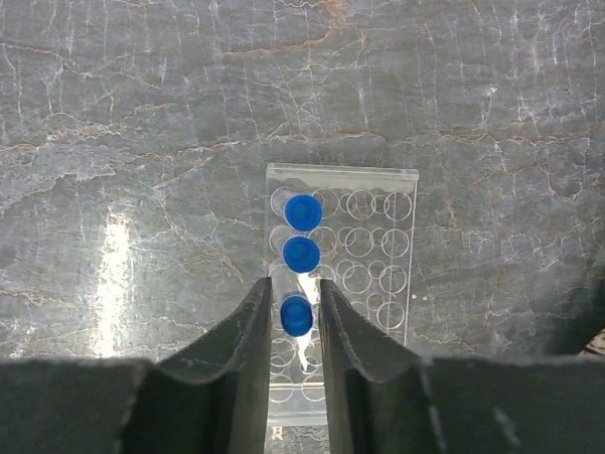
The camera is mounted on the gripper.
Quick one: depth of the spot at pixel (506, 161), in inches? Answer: 9.5 inches
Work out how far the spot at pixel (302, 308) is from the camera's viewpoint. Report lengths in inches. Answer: 5.5 inches
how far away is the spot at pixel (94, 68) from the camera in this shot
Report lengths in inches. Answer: 8.1 inches
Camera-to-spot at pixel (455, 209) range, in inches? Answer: 9.4 inches
